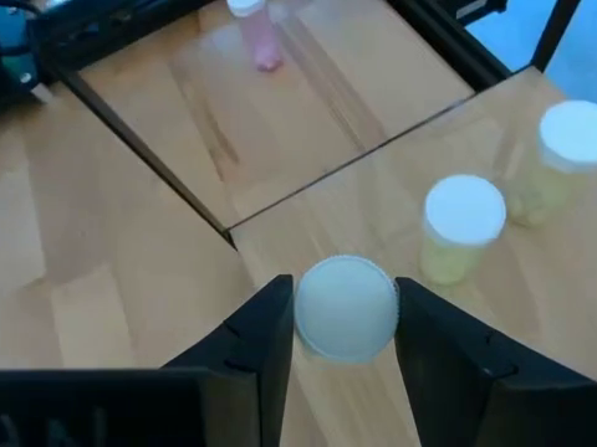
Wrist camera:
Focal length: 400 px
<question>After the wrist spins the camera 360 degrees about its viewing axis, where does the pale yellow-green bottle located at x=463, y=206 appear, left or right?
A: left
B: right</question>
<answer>B: right</answer>
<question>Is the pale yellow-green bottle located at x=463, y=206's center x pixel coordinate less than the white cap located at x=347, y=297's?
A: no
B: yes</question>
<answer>A: no</answer>
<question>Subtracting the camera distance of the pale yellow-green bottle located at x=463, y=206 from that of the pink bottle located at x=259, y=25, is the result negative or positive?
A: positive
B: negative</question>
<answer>A: positive</answer>
